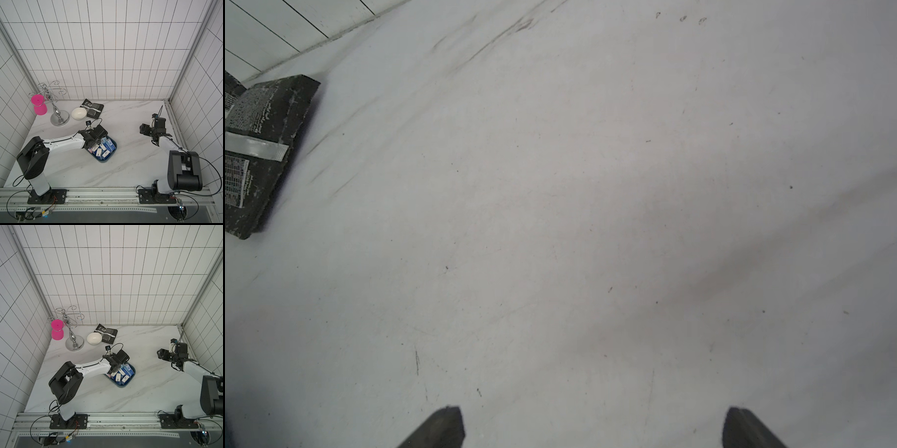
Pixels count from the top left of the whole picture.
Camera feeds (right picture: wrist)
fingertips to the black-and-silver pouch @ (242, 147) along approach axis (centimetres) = 27
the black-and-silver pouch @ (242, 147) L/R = left
